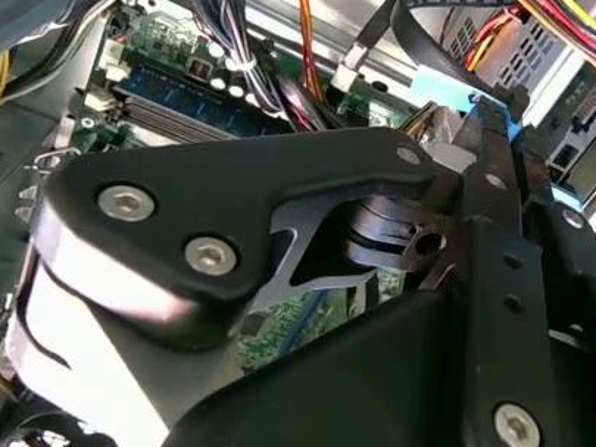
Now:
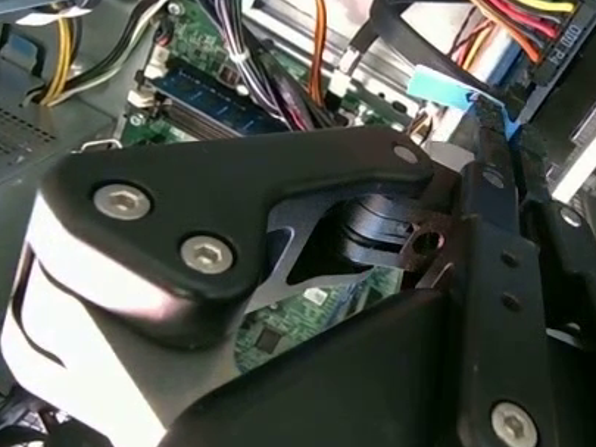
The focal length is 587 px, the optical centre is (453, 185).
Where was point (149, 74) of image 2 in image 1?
[112, 75]
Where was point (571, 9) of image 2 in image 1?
out of view
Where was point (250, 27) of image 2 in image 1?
hidden
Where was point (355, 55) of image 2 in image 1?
[362, 51]
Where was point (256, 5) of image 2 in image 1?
out of view
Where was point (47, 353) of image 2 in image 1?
on the gripper
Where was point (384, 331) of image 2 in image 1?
on the gripper
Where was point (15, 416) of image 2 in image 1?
out of view
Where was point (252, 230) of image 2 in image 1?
on the gripper
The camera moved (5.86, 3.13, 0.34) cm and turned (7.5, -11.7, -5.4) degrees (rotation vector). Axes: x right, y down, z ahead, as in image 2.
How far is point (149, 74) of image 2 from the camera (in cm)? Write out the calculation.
In image 1: (112, 75)
Lens distortion: small
Corrected for the turn = (112, 75) rotated by (-7.5, 11.7, 5.4) degrees = (268, 136)
Shift in x = 268 - 149 = 119 px
Pixels from centre = 268 - 453 = -185 px
Depth = (focal length × move right - pixels from centre × move ahead) / shift = (587 × 5.86 - (-185) × 0.34) / 119 = (3439.82 - (-62.9)) / 119 = 3502.72 / 119 = 29.4 cm
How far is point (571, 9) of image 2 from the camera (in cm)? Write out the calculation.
In image 1: out of view, so can't triangulate
Depth ≈ 14.3 cm
